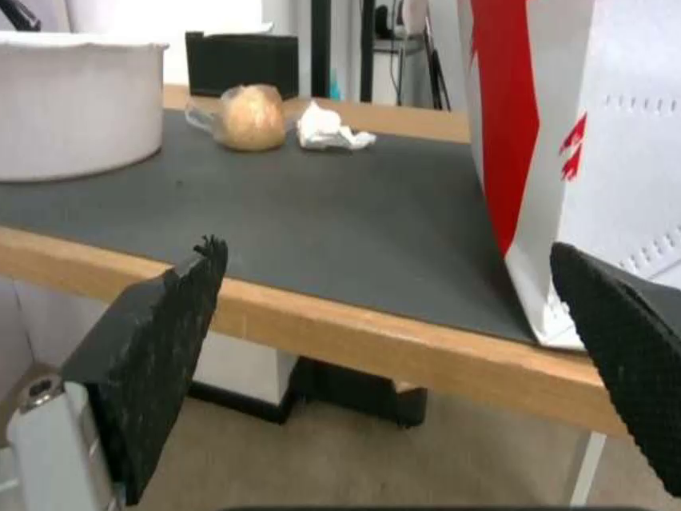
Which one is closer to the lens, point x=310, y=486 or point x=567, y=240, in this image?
Point x=567, y=240.

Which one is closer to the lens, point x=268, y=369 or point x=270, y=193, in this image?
Point x=270, y=193.

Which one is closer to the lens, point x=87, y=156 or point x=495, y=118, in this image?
Point x=495, y=118.

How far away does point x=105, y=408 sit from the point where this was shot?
Around 0.08 metres.

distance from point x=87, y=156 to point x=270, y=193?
Around 0.18 metres.

